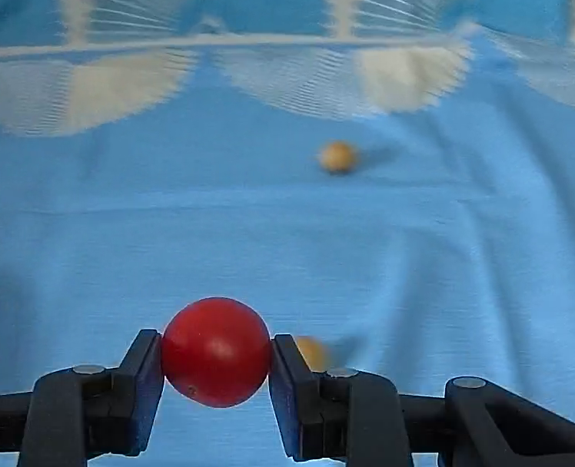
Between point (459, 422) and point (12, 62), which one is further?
point (12, 62)

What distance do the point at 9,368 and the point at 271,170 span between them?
0.247 m

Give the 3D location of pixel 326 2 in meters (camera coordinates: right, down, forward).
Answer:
(0.047, -0.251, 0.593)

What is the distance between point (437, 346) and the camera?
1.069ft

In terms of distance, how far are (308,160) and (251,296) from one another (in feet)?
0.478

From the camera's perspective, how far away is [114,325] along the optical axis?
1.145 feet

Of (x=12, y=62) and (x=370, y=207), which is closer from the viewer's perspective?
(x=370, y=207)

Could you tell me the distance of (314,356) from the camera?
0.316 m

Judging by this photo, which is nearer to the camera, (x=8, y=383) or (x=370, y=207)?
(x=8, y=383)

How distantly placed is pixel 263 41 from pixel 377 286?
1.153 feet

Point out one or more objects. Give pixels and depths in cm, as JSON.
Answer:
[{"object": "red tomato", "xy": [217, 352], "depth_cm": 12.7}]

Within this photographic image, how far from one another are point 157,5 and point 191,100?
14.0 cm

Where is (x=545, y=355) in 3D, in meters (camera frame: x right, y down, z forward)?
(0.155, 0.073, 0.314)

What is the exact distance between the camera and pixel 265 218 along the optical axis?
41.6 centimetres

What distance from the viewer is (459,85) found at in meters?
0.527

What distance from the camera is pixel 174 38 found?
0.605m

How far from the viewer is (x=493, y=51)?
0.552 metres

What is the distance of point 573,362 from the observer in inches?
12.17
